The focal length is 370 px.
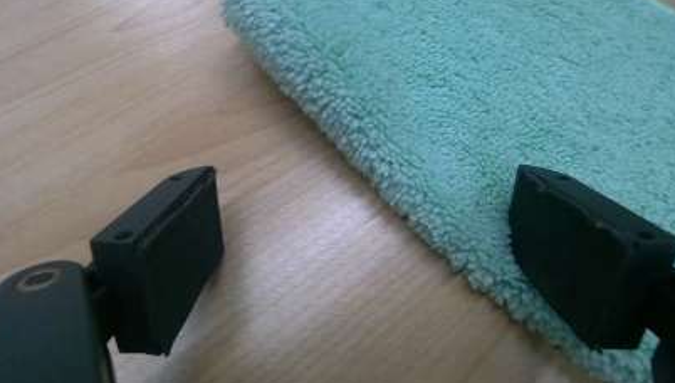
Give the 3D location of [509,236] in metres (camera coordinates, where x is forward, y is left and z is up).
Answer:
(0.088, -0.042, -0.011)

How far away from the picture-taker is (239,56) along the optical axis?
0.421 feet

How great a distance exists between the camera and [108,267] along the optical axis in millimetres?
61

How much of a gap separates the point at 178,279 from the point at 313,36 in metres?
0.07

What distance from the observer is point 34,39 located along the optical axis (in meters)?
0.13

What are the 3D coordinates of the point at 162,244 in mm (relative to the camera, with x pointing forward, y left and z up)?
(64, 31, -9)

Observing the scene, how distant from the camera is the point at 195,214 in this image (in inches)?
2.96

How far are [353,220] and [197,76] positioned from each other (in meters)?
0.07

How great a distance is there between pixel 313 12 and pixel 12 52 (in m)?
0.11

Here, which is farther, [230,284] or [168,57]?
[168,57]

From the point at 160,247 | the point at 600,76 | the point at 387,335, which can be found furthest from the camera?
the point at 600,76

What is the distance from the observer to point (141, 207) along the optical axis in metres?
0.07

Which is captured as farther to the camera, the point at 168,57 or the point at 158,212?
the point at 168,57

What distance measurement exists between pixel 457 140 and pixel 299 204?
47 mm

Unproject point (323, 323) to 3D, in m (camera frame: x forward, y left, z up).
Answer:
(0.093, 0.004, -0.034)

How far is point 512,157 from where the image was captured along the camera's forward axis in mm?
97

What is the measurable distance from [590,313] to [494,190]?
3.6 cm

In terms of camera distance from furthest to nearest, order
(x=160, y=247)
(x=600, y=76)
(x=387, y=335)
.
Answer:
(x=600, y=76), (x=387, y=335), (x=160, y=247)

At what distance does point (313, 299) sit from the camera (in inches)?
3.76

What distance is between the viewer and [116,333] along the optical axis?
64 mm

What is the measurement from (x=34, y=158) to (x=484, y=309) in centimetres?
13.7

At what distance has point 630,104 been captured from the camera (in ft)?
0.35

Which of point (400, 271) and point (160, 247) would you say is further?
point (400, 271)
